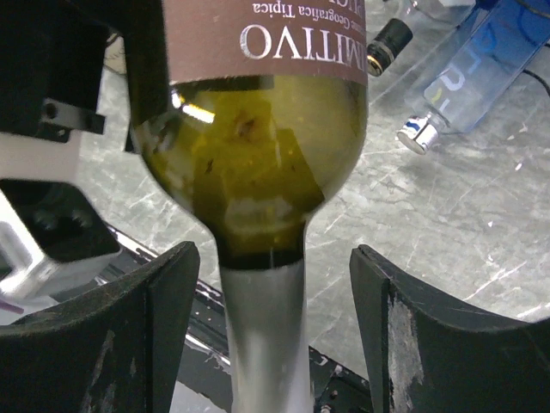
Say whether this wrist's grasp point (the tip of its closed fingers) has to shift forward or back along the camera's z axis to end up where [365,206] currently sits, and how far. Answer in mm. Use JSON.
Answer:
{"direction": "forward", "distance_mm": 262}

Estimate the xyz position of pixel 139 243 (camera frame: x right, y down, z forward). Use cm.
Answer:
(-16.7, 4.6, 46.5)

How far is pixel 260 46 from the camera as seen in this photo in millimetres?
92

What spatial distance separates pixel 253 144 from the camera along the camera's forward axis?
0.325 ft

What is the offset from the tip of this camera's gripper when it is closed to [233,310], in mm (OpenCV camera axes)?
(-13, 15, -30)

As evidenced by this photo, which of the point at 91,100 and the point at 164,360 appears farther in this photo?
the point at 91,100

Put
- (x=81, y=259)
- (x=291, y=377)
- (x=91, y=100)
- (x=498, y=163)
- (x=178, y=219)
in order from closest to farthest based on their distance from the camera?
(x=291, y=377) < (x=81, y=259) < (x=91, y=100) < (x=498, y=163) < (x=178, y=219)

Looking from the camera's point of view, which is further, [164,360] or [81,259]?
[81,259]

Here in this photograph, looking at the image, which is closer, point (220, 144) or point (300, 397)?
point (220, 144)

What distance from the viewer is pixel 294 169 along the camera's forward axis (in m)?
0.103

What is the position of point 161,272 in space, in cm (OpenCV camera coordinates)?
(-3.3, 1.9, 11.1)

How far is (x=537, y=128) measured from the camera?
378 millimetres

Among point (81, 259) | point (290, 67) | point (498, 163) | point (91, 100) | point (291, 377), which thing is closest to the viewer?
point (290, 67)

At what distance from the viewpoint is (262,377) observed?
11.9cm

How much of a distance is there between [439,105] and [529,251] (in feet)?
0.605

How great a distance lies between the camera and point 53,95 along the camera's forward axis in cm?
15.0

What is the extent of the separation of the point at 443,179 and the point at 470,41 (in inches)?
5.45

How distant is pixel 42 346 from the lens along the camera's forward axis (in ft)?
0.192

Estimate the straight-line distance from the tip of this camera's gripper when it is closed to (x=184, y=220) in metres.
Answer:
0.325

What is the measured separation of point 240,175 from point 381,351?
0.201ft

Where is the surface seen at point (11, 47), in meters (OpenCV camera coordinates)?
(-0.079, -0.047, 0.113)

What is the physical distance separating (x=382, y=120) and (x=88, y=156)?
37.0cm

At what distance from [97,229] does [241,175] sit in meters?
0.093

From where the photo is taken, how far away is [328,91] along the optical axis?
100 millimetres

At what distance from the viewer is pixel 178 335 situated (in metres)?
0.126

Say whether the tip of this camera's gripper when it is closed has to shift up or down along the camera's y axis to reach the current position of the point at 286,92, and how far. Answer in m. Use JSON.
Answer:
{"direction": "up", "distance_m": 0.047}

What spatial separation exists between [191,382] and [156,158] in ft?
1.314
